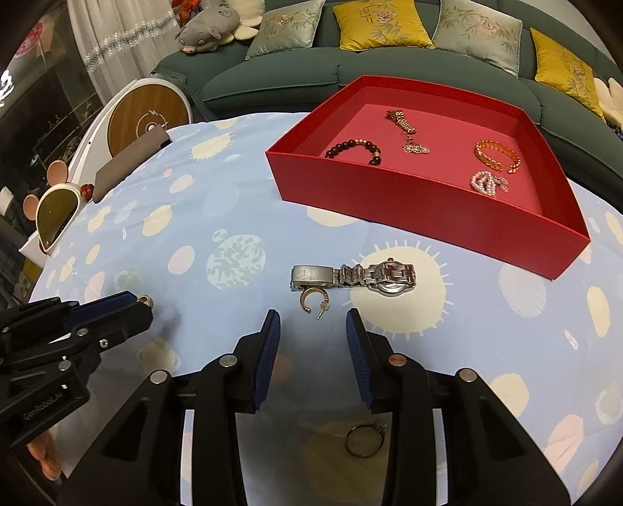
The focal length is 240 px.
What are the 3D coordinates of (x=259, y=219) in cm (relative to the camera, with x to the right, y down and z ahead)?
(-4.3, -2.7, 19.4)

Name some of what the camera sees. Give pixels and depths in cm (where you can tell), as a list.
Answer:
- silver watch (350, 274): 14.3 cm
- thin ring (364, 439)
- red box (408, 202): 13.8 cm
- earring (144, 300)

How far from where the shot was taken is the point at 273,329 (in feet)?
0.338

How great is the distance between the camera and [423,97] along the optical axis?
252 mm

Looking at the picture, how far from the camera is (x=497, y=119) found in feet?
0.695

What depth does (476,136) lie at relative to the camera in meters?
0.222

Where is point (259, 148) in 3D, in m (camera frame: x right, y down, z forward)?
(-0.063, -0.126, 0.266)

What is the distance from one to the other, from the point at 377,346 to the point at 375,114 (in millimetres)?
299

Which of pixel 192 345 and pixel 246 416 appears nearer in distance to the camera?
pixel 246 416

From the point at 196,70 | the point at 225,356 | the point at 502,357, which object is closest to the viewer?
the point at 225,356

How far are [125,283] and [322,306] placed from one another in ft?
0.641

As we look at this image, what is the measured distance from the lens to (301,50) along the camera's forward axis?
79.5cm

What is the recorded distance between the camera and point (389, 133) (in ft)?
0.795

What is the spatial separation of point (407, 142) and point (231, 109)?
3.332ft

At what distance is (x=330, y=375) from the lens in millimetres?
117

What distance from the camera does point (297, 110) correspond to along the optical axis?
2.738 ft

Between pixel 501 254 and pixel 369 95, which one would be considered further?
pixel 369 95

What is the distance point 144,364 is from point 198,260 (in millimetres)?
96
